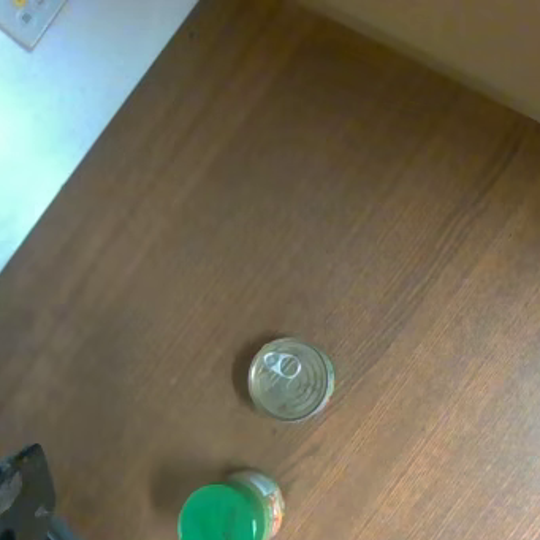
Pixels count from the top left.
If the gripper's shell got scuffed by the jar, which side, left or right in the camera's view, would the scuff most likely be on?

Left.

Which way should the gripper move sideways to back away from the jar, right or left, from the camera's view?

Right.

